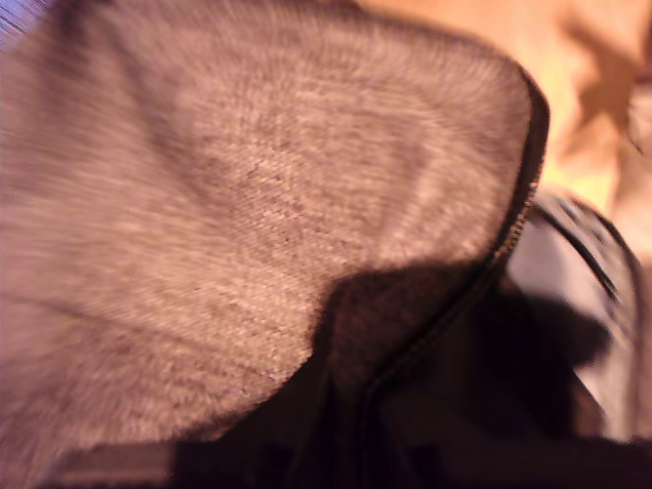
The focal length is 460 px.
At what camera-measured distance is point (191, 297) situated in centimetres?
14.0

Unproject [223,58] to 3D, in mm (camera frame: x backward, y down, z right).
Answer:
(-167, -66, -36)

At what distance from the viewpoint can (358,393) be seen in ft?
0.347

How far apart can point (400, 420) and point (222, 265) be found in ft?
0.253

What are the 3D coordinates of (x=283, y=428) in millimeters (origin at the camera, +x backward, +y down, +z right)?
(-83, 33, -8)

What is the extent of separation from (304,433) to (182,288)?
0.243 ft

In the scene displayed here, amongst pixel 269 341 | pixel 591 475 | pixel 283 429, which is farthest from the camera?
pixel 269 341

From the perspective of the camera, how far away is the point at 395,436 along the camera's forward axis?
0.271 ft

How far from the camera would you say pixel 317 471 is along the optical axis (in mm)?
94

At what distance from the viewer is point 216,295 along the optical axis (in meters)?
0.138

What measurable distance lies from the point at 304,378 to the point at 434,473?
0.153ft

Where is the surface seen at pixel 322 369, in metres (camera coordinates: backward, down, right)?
(-0.108, 0.029, -0.001)

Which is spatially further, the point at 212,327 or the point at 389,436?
the point at 212,327

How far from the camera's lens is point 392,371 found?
0.106 m

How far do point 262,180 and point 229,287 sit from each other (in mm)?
37

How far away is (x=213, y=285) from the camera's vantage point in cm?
14.0

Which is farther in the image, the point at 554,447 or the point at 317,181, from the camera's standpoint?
the point at 317,181

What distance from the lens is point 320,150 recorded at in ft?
0.501

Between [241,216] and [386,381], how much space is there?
0.236ft

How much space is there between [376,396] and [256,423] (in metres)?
0.027

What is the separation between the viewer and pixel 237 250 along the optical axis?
0.468ft

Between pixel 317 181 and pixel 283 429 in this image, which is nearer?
pixel 283 429

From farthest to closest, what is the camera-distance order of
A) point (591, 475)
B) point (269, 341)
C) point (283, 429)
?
point (269, 341) → point (283, 429) → point (591, 475)
